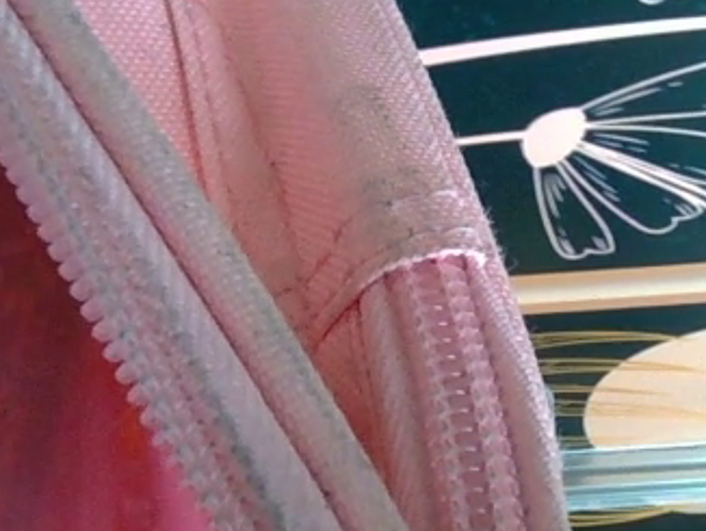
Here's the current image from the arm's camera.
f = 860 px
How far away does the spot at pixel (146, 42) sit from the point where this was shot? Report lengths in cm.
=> 9.6 centimeters
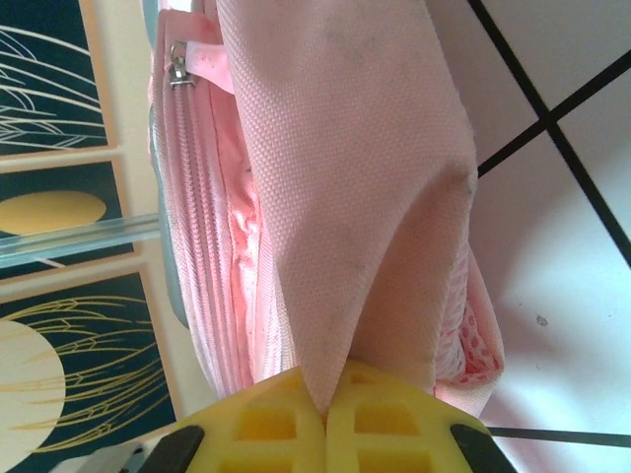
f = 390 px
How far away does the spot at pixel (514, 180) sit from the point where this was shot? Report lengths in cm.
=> 13.7 centimeters
